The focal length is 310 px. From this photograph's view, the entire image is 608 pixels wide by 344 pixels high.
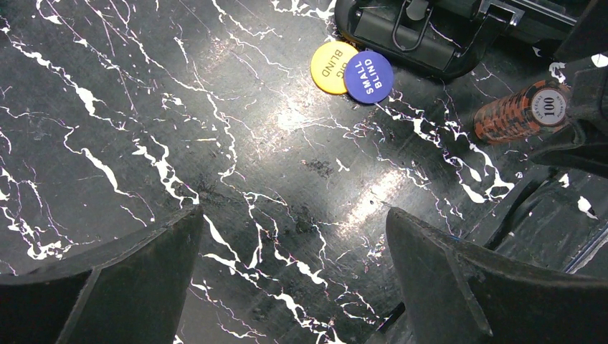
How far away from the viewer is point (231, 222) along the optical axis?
28.7 cm

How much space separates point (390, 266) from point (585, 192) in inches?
8.01

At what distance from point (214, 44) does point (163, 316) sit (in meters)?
0.252

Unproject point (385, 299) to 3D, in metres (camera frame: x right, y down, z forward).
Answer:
(0.081, 0.117, 0.289)

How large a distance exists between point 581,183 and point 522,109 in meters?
0.140

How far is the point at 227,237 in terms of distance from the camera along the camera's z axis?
287 mm

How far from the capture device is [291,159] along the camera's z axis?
0.946 ft

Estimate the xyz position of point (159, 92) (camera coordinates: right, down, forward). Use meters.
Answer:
(-0.129, -0.076, 0.287)

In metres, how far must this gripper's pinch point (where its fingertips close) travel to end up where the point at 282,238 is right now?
0.145

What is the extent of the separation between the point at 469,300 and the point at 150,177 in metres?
0.277

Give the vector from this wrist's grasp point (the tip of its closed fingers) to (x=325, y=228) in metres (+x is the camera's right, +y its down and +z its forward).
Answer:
(0.027, 0.032, 0.139)

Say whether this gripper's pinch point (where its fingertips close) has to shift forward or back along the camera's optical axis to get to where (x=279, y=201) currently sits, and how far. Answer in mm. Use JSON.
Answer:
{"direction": "forward", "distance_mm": 139}

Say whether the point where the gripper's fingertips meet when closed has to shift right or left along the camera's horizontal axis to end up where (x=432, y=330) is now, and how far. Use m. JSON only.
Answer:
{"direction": "right", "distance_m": 0.045}

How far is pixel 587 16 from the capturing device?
20.0 cm

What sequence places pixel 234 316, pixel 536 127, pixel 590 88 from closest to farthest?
pixel 590 88 < pixel 536 127 < pixel 234 316

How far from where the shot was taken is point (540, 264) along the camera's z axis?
0.963 feet

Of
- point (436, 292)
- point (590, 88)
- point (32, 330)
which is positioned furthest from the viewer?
point (590, 88)

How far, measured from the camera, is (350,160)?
0.289 m

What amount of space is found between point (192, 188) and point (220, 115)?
0.238 feet

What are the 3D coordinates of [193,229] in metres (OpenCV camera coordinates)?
(-0.046, 0.024, 0.135)

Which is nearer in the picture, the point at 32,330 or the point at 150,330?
the point at 32,330

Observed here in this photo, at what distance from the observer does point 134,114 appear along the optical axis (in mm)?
286

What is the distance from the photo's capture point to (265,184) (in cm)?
28.8

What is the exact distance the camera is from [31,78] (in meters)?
0.285

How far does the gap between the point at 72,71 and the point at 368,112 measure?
28.0cm

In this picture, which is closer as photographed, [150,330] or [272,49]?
[150,330]
